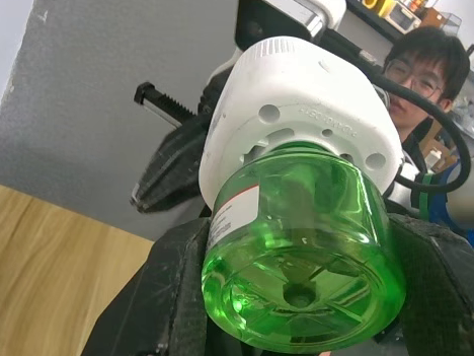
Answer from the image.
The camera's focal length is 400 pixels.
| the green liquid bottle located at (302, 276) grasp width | 1.6 inches |
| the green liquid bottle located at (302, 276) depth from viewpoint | 3.3 inches |
